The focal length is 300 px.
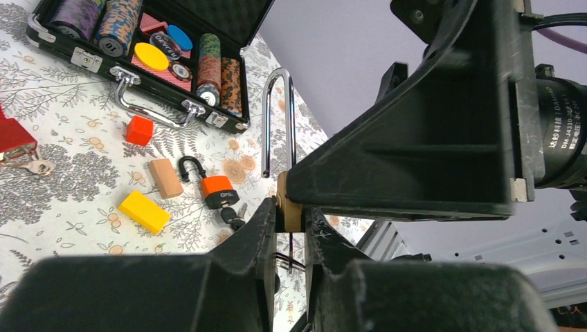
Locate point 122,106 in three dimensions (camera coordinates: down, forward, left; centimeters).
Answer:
(-8.2, 39.0, 22.7)

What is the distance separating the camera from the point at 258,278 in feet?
0.211

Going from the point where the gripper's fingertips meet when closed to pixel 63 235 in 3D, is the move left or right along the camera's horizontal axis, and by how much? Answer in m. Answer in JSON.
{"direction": "left", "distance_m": 0.213}

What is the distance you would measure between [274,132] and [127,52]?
298 millimetres

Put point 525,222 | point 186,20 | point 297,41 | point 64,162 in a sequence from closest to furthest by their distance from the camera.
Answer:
1. point 64,162
2. point 186,20
3. point 525,222
4. point 297,41

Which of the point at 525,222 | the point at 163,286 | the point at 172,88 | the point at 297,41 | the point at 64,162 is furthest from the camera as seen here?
the point at 297,41

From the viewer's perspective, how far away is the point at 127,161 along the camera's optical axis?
35.6 centimetres

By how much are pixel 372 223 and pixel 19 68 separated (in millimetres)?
676

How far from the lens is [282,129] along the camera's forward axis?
648 mm

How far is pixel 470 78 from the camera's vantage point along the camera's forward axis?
124 millimetres

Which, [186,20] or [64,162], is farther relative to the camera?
[186,20]

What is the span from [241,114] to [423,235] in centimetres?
55.5

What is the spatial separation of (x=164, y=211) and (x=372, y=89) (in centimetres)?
58.2

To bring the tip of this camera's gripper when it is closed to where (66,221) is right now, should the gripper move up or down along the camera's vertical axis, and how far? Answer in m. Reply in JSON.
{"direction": "down", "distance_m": 0.031}

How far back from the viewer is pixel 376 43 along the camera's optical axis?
0.714m

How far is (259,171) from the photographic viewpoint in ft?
1.713

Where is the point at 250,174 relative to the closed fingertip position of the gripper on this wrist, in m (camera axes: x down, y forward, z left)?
(-0.009, 0.351, 0.073)

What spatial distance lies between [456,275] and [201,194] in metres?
0.403

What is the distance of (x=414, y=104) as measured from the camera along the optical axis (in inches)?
4.84

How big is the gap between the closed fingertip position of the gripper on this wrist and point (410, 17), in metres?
0.147

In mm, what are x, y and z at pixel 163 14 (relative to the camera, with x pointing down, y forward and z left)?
(-273, 521, 233)

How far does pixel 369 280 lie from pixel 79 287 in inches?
1.24

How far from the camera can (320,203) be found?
0.377 ft

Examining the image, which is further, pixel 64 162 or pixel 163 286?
pixel 64 162

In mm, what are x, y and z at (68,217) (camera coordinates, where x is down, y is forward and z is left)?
(47, 283, 218)

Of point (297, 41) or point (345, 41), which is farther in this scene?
point (297, 41)

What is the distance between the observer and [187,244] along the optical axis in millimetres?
356
